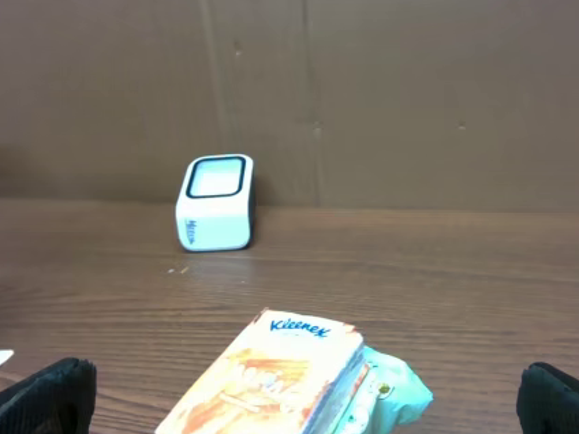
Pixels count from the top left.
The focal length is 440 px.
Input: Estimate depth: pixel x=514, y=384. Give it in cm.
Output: 31.6 cm
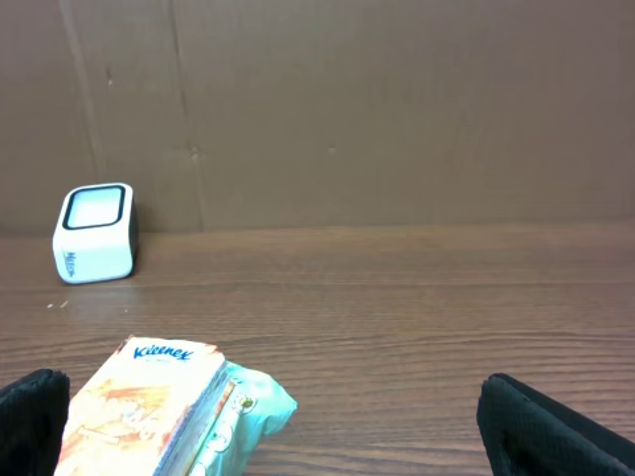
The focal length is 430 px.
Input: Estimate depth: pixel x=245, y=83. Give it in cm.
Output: 55.1 cm
